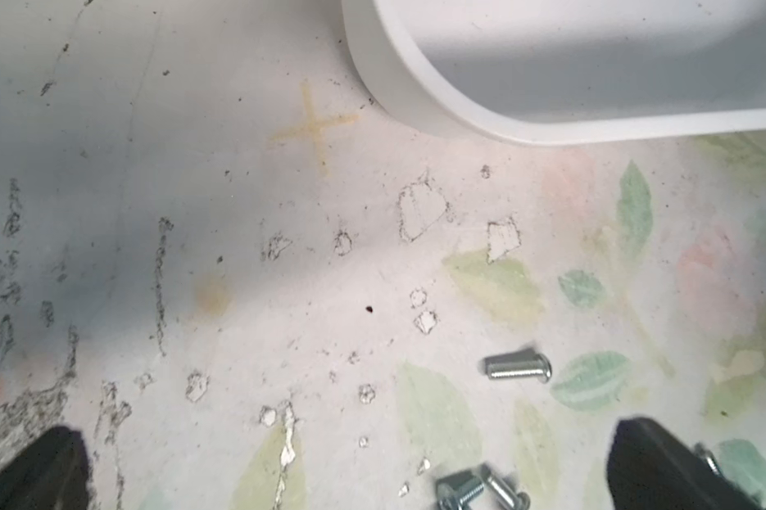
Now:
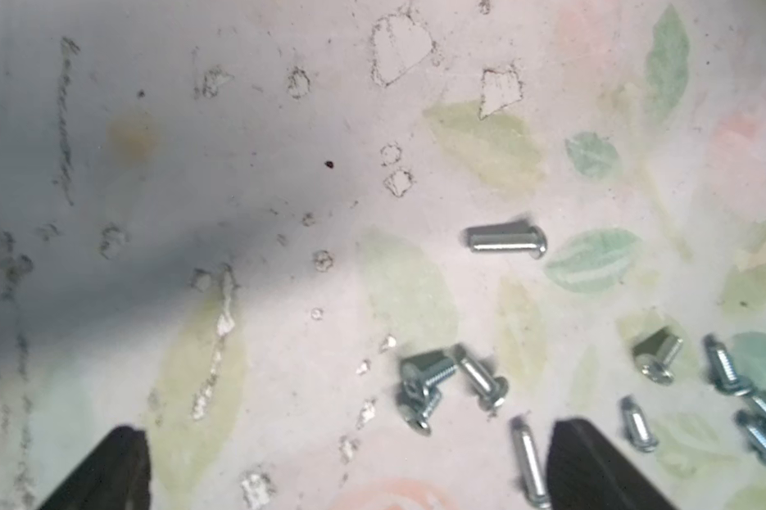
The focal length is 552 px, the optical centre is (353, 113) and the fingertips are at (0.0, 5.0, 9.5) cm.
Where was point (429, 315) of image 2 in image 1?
[457, 438]
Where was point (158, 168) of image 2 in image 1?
[233, 320]
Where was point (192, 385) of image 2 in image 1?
out of view
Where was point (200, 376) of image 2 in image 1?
[266, 504]
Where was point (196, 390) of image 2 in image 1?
out of view
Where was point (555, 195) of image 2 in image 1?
[554, 325]
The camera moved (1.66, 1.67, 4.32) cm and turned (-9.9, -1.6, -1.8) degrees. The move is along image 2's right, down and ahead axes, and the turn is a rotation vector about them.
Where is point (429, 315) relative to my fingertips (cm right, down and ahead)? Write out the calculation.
Same point in image 1: (457, 438)
Lens distortion: small
With the camera's turn undone = (457, 438) rotated by (9.9, 1.6, 1.8) degrees = (456, 325)
Parallax in x = 456 - 429 = 27 px
Pixels from centre = 456 - 353 = 103 px
Depth = (focal length × move right - pixels from centre × move ahead) / parallax = (552 × 1.66 - 103 × 4.32) / 27 = (916.32 - 444.96) / 27 = 471.36 / 27 = 17.5 cm
Right of the camera ≈ 2.4 cm
Down from the camera ≈ 5.9 cm
Offset = (right, down, depth) - fingertips = (2.4, 5.9, 17.5) - (0.0, 5.0, 9.5) = (2.4, 0.9, 8.0) cm
Between the fingers? no
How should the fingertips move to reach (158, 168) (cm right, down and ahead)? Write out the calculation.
Same point in image 1: (233, 320)
Lens distortion: small
With the camera's turn undone = (233, 320) rotated by (9.9, 1.6, 1.8) degrees = (250, 213)
Parallax in x = 250 - 158 = 92 px
Pixels from centre = 250 - 353 = -103 px
Depth = (focal length × move right - pixels from centre × move ahead) / parallax = (552 × 1.66 - (-103) × 4.32) / 92 = (916.32 - (-444.96)) / 92 = 1361.28 / 92 = 14.8 cm
Right of the camera = (x - centre x) × depth / focal length = (158 - 353) × 14.8 / 552 = -5.2 cm
Down from the camera = (y - centre y) × depth / focal length = (168 - 113) × 14.8 / 552 = 1.5 cm
Offset = (right, down, depth) - fingertips = (-5.2, 1.5, 14.8) - (0.0, 5.0, 9.5) = (-5.2, -3.5, 5.3) cm
Between the fingers? no
